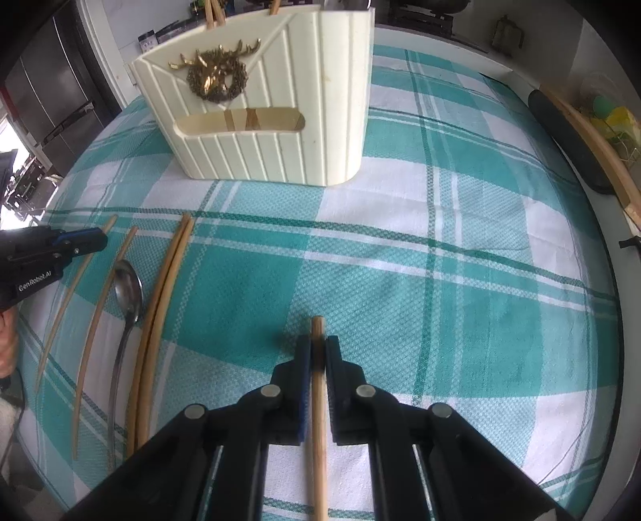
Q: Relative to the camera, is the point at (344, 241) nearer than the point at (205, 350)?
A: no
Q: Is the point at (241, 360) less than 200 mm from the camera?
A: yes
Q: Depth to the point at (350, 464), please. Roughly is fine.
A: 102 mm
